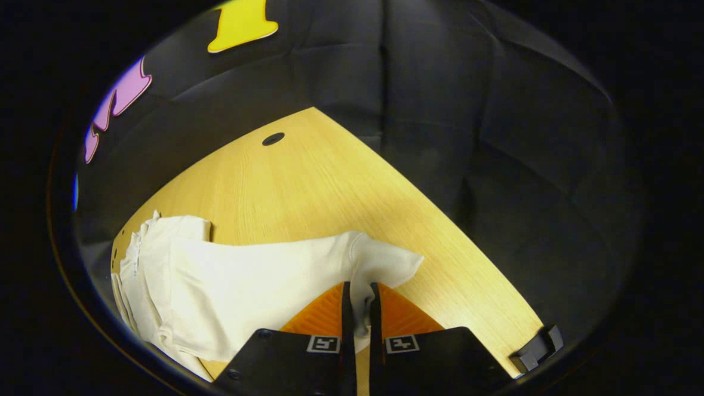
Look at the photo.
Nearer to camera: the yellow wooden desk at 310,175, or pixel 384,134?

Should be the yellow wooden desk at 310,175.

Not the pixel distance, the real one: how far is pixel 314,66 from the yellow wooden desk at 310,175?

~15.6 inches

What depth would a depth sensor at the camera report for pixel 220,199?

I'd say 10.5 inches.

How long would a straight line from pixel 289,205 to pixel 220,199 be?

5.9 inches or so.

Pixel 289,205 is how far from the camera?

About 8.9 inches.

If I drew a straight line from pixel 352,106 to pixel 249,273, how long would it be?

It comes to 22.4 inches.

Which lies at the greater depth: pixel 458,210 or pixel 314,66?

Pixel 458,210 sits farther back.

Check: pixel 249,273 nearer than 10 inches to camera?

yes

